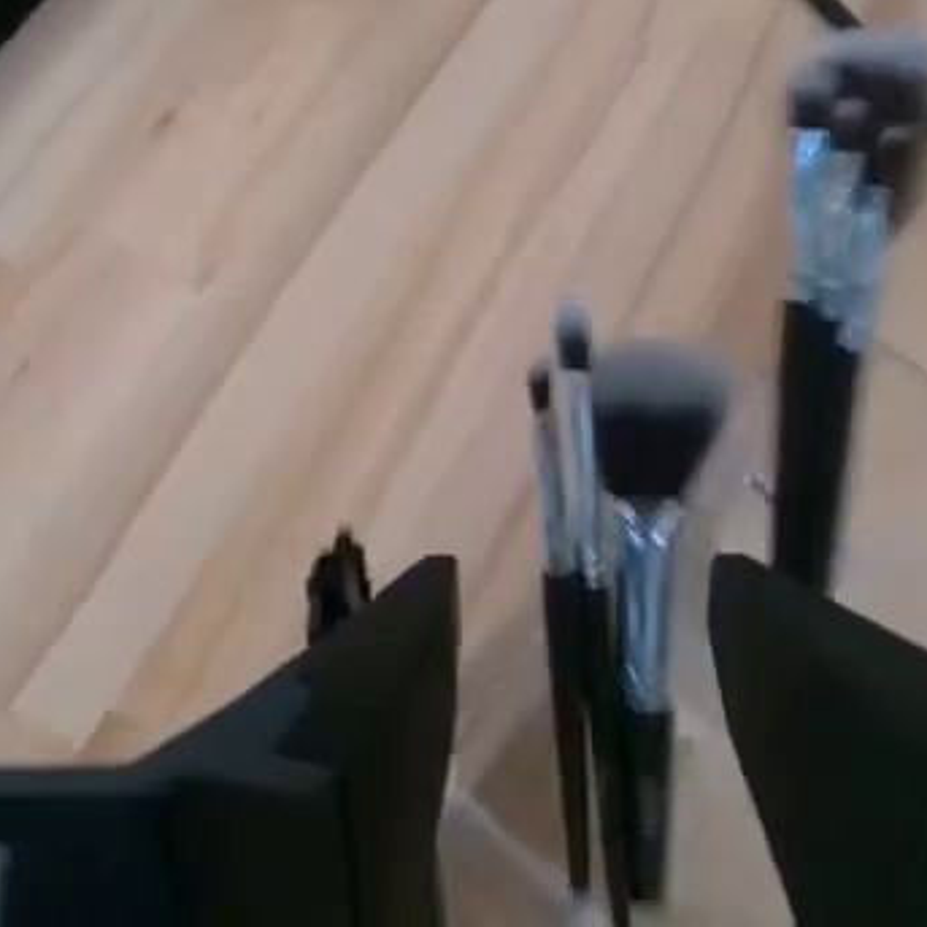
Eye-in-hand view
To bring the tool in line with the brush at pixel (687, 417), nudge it right.
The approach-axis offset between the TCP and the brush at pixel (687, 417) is 4.1 centimeters.
